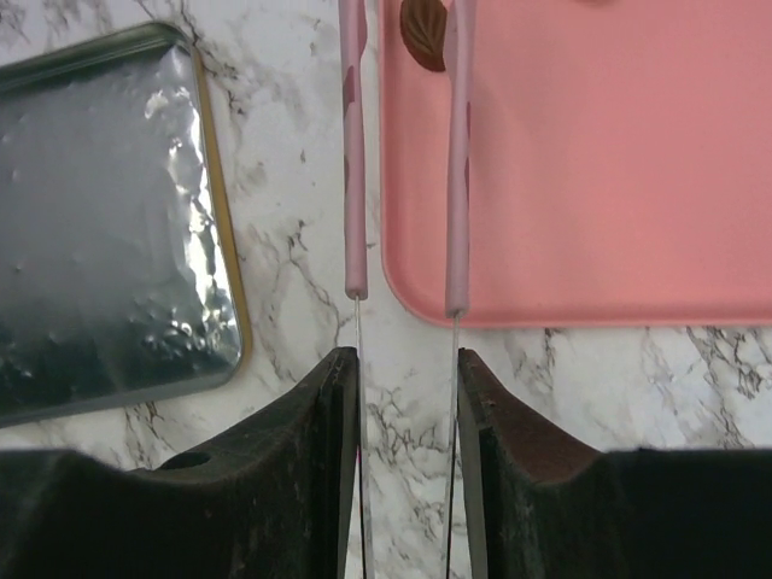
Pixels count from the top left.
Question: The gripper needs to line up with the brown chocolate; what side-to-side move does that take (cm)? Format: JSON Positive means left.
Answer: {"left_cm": -0.5}

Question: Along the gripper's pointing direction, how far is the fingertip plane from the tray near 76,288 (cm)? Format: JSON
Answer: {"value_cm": 9.5}

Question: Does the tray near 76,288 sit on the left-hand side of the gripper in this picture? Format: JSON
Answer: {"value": true}

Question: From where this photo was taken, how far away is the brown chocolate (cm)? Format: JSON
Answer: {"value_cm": 23.9}

